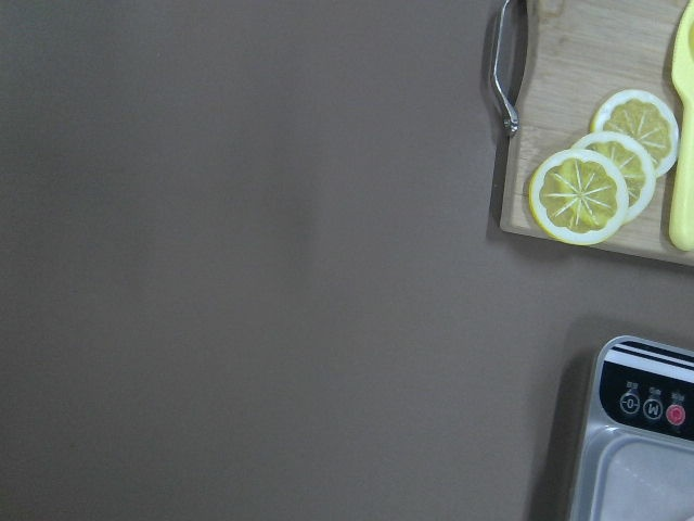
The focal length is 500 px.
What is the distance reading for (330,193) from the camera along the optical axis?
1.009 feet

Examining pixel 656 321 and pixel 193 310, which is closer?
pixel 193 310

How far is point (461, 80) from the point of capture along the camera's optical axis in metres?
0.33

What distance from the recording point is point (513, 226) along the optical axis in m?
0.30

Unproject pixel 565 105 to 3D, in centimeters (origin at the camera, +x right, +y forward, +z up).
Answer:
(13.5, 31.3, 9.8)

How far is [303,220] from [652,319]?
22.9 cm

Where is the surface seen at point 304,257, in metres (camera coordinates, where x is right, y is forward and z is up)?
(-0.026, 0.301, 0.003)

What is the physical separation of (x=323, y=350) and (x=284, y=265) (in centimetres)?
5.5

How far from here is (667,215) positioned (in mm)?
310

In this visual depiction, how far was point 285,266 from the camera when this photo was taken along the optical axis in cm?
30.0

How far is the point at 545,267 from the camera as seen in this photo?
317mm

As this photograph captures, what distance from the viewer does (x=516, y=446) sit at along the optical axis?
11.88 inches

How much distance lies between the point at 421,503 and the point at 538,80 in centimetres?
26.4

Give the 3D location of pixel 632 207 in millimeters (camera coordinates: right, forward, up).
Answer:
(171, 302, 33)

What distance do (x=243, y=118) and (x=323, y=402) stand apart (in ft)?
0.58

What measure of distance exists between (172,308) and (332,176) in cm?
12.2

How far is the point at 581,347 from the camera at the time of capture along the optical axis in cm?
31.3

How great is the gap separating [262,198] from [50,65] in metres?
0.15

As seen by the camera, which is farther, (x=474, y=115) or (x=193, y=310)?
(x=474, y=115)

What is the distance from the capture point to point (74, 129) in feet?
0.97

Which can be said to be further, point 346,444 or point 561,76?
point 561,76
